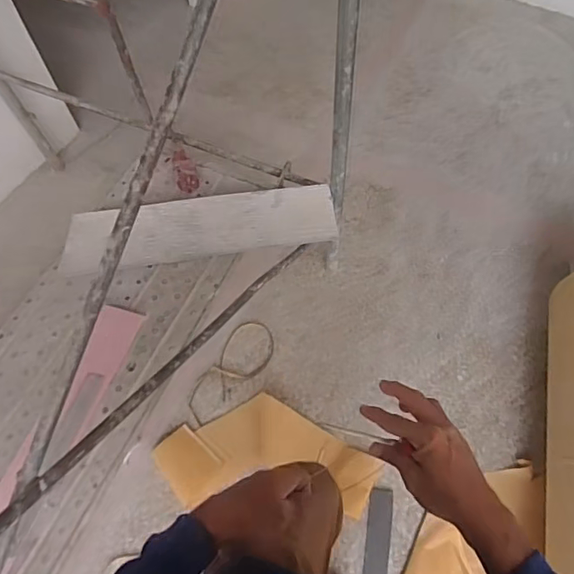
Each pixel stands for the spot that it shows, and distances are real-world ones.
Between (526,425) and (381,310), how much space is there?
0.614 m

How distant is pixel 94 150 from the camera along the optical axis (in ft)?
7.437

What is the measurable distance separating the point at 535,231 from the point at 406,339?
0.657 m

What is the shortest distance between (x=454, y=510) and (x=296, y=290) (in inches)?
55.02

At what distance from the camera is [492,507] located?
0.490 meters

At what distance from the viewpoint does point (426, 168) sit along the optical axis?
2.141 m

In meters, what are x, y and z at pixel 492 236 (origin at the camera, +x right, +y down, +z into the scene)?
(0.833, -0.206, 1.928)

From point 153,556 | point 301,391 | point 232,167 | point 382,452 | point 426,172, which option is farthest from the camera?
point 426,172

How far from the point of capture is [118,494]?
5.094 ft

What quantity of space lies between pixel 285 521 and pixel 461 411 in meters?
1.208

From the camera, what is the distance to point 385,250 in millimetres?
1936

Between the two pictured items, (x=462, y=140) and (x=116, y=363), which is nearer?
(x=116, y=363)

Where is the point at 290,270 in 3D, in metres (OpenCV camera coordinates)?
(0.027, -0.067, 1.898)

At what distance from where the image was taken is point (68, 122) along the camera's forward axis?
85.21 inches

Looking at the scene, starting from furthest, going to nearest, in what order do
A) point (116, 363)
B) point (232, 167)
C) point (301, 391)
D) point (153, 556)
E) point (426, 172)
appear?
1. point (426, 172)
2. point (301, 391)
3. point (232, 167)
4. point (116, 363)
5. point (153, 556)

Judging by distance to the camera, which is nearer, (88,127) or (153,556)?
(153,556)

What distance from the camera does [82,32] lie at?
7.164 ft

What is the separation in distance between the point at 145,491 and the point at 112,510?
9.5 cm

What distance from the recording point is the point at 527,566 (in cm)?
45.9

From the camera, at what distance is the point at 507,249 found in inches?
74.42

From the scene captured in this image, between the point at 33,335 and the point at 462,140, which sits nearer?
the point at 33,335

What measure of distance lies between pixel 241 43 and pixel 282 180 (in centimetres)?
127.7

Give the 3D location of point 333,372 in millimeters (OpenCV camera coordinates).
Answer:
(172, 287, 1722)
